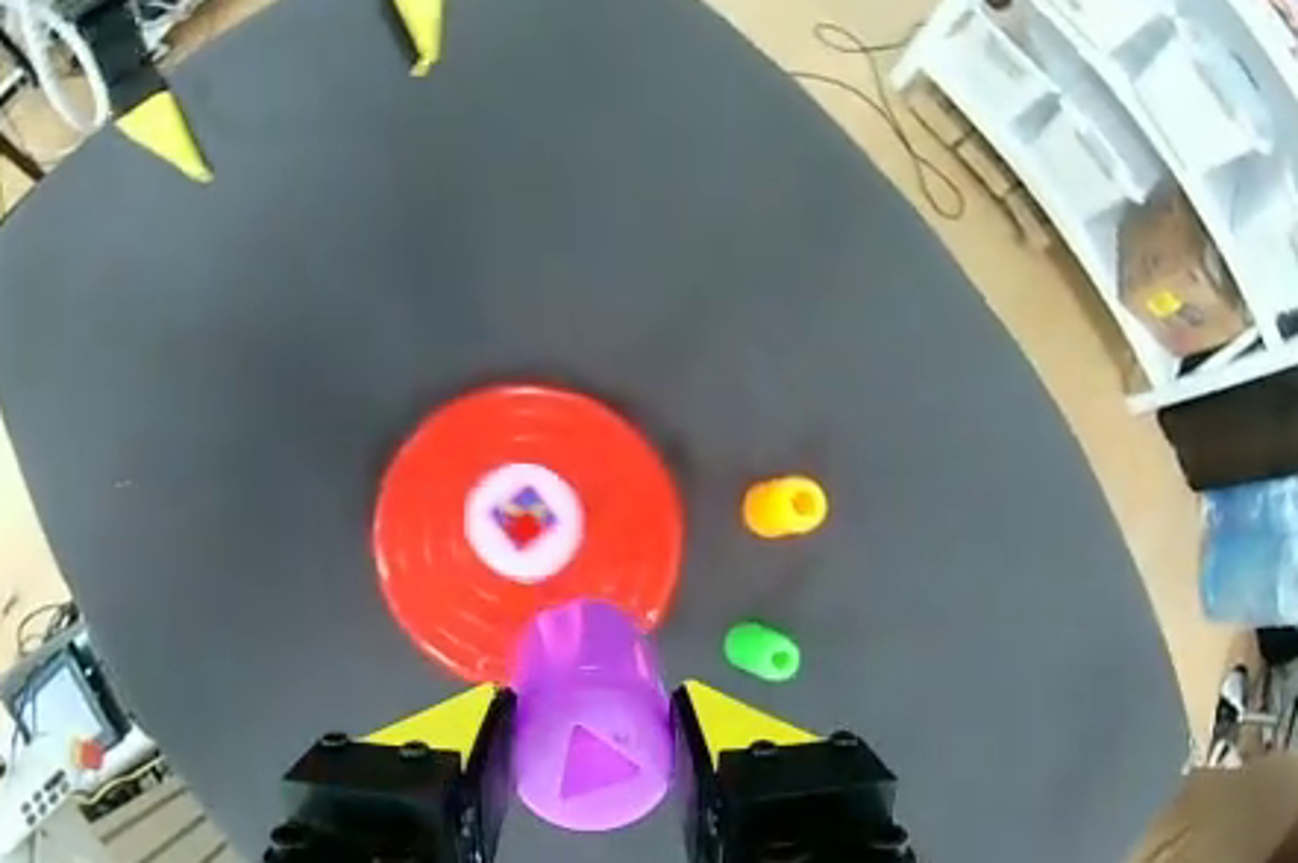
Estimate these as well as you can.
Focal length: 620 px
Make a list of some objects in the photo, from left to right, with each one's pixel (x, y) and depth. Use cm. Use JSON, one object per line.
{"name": "red plate", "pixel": [503, 506], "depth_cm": 32.3}
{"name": "green plastic cylinder", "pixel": [759, 650], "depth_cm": 31.8}

